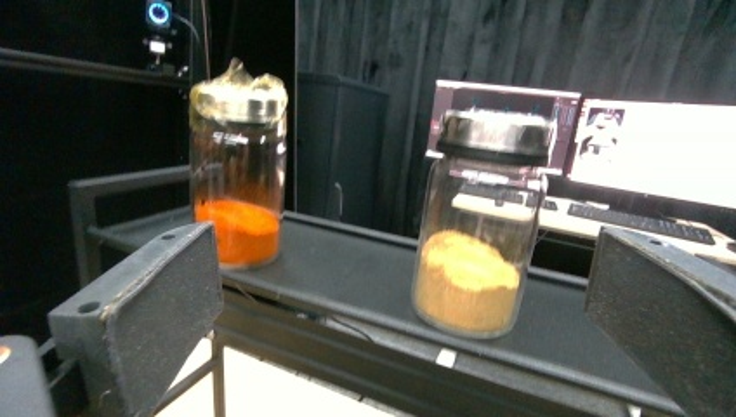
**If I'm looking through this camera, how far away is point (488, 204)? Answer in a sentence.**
It's about 17 cm away.

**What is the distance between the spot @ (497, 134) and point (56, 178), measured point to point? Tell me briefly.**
About 131 cm, straight-line.

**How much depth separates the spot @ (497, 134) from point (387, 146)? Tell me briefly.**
Roughly 209 cm farther from the camera.

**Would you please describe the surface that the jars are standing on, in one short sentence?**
The jars are standing on a dark, flat shelf with a raised edge.

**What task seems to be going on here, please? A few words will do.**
Reaching towards a jar to grasp it.

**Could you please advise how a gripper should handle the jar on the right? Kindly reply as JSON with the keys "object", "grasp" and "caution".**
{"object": "glass jar on the right", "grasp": "close the jaws gently around the sides of the jar's body", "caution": "keep it upright and avoid squeezing too hard, as glass can break"}

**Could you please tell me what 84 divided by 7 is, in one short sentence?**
84 divided by 7 is 12.

